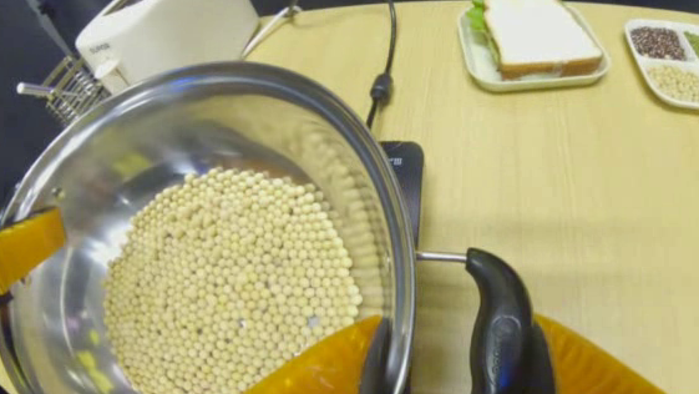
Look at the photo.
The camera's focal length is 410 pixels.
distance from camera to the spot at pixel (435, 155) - 33.3 cm
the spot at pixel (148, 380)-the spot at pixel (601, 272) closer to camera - The spot at pixel (148, 380)
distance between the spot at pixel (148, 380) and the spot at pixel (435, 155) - 29.3 cm
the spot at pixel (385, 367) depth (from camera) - 11.4 cm
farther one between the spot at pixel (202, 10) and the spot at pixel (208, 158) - The spot at pixel (202, 10)
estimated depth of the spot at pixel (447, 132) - 34.2 cm
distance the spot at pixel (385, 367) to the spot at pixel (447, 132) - 27.1 cm
